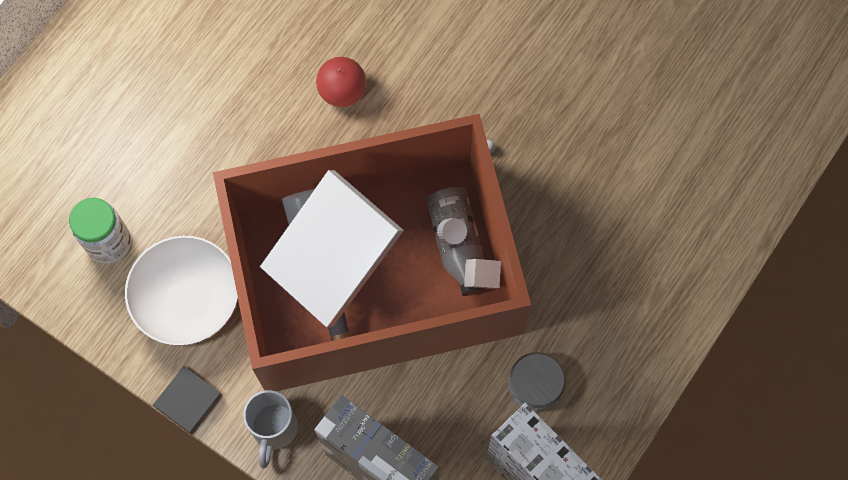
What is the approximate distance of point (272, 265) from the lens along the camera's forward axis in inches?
77.93

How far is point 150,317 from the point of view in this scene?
2088mm

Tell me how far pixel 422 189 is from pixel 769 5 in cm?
65.7

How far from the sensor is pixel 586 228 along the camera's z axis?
2.15 m

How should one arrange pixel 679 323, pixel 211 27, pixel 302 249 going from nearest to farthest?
1. pixel 302 249
2. pixel 679 323
3. pixel 211 27

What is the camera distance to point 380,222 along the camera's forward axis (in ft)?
6.29

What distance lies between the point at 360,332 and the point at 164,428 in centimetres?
82.5

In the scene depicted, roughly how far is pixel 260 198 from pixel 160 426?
2.754 ft

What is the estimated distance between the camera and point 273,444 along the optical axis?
2003 mm

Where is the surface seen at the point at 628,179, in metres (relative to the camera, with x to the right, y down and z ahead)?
(0.323, -0.096, 2.171)

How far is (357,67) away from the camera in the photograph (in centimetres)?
216.5

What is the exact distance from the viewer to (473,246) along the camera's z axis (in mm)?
2073

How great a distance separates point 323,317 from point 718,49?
0.81 m

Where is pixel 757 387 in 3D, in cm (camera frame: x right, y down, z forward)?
(67.5, 29.8, 277.8)

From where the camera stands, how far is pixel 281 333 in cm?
209.3

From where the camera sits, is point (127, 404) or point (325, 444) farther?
point (127, 404)

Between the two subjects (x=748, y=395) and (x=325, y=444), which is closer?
(x=325, y=444)
